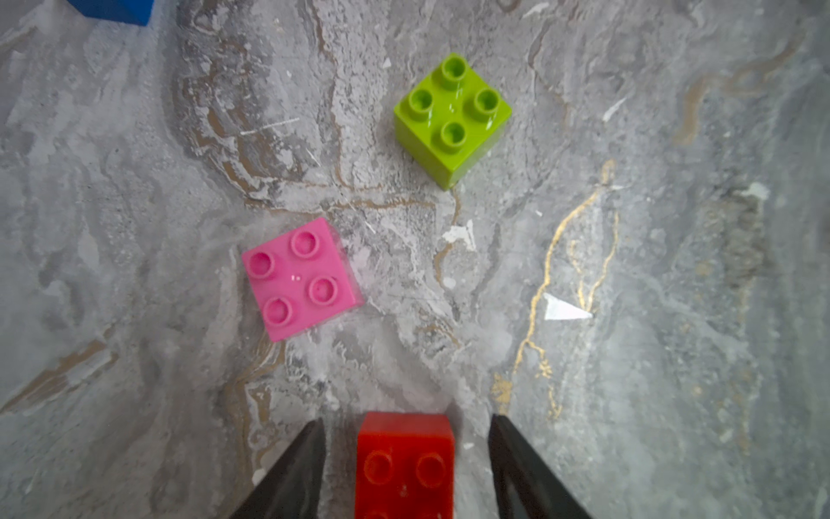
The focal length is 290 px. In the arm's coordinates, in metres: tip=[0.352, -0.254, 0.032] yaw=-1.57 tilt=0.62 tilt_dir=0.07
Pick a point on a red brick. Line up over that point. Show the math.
Red brick: pixel (404, 462)
Where the gripper would land: (407, 430)
Gap right in the image ≈ -0.001 m
Gap up in the image ≈ -0.007 m
Image right, in the arm's axes = (cos(yaw), sin(yaw)) = (cos(-1.57), sin(-1.57)) = (0.001, -1.000)
Image up, in the arm's axes = (-sin(yaw), cos(yaw)) = (1.000, 0.001)
Move = gap right * image right + gap up * image up = -0.001 * (0.001, -1.000) + (-0.007) * (1.000, 0.001) = (-0.007, 0.001) m
New position = tip + move = (0.352, -0.254) + (-0.007, 0.001) = (0.345, -0.253) m
Length of the move = sqrt((-0.007)^2 + 0.001^2) = 0.007 m
Already lined up (within 0.02 m)? 0.007 < 0.02, so yes
